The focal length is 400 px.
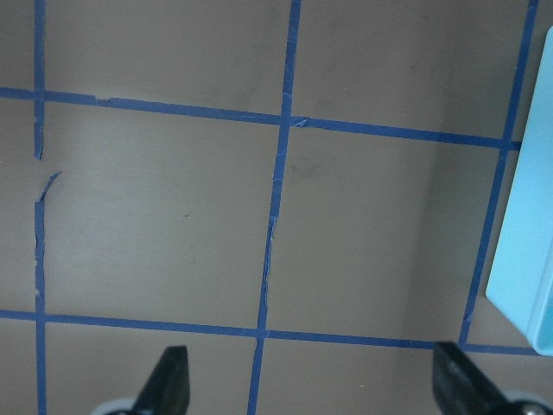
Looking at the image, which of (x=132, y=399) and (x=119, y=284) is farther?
(x=132, y=399)

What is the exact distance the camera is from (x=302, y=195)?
0.431 meters

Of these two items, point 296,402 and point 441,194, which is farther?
point 296,402

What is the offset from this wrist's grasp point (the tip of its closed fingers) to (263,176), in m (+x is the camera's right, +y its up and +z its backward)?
(-0.030, 0.090, -0.265)

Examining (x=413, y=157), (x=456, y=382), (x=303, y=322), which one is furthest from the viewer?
(x=303, y=322)

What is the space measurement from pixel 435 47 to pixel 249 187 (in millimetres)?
238

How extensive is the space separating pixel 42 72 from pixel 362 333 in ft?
1.447

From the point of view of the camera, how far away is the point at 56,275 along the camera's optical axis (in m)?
0.437

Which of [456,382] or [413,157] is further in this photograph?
[413,157]

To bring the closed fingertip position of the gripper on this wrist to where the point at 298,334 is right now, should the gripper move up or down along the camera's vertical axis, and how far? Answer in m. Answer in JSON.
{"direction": "down", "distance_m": 0.090}

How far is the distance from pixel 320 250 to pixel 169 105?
221mm

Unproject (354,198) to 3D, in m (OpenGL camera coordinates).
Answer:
(0.079, 0.007, -0.434)

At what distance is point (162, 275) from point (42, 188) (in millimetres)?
154

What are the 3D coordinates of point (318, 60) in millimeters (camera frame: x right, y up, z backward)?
(37, 145, -403)

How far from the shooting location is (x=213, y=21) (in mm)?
391

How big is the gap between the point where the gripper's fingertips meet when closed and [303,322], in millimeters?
311

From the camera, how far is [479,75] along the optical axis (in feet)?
1.356

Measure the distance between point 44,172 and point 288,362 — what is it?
13.42 inches

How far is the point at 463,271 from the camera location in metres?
0.458

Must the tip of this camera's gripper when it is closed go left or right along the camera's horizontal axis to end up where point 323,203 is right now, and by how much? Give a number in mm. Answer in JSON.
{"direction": "right", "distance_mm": 35}

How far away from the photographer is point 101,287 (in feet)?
1.450

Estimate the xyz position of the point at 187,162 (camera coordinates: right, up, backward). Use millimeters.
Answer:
(-99, 45, -418)

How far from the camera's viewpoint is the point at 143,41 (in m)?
0.392

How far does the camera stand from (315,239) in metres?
0.442

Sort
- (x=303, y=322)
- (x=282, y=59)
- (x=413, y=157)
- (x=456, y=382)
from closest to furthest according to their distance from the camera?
1. (x=456, y=382)
2. (x=282, y=59)
3. (x=413, y=157)
4. (x=303, y=322)

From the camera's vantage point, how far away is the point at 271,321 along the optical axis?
1.508ft

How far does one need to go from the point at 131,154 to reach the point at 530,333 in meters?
0.427
